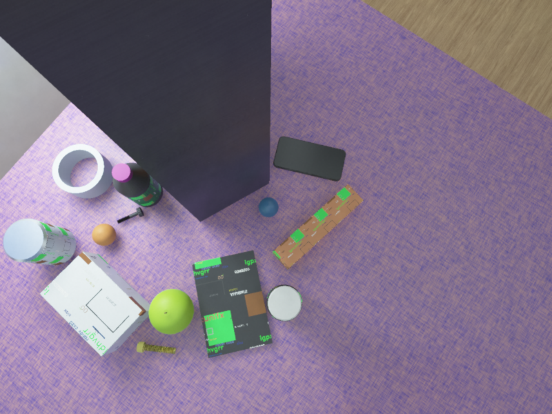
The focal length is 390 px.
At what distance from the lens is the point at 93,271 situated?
2.243 ft

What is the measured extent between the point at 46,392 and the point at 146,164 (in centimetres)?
55.7

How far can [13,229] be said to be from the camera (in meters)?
0.654

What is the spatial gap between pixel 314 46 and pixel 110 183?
1.725 feet

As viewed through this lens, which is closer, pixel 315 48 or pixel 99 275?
pixel 99 275

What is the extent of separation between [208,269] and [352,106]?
454 millimetres

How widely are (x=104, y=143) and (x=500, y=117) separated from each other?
0.841 metres

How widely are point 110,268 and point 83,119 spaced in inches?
12.71

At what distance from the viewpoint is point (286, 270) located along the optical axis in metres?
0.758

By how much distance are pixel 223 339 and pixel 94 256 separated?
0.286 metres

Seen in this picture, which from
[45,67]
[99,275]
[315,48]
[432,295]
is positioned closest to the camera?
[45,67]

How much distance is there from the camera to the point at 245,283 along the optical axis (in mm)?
742

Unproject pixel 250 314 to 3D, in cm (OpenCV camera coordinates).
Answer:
(-4.9, 20.3, 73.1)

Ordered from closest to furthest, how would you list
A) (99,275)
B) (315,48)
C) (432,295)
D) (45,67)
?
(45,67) → (99,275) → (432,295) → (315,48)

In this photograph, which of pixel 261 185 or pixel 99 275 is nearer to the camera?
pixel 99 275

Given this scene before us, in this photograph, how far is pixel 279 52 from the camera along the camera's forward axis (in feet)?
2.794

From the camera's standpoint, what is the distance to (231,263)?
2.458ft

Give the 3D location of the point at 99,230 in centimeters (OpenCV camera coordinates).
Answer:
(-33.1, 4.3, 72.5)

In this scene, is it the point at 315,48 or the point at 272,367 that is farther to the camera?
the point at 315,48

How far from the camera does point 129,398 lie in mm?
707

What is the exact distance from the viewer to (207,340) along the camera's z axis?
2.364 ft

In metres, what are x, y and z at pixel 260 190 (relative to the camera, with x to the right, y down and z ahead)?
(-0.032, -0.033, 0.789)

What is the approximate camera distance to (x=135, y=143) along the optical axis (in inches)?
14.29
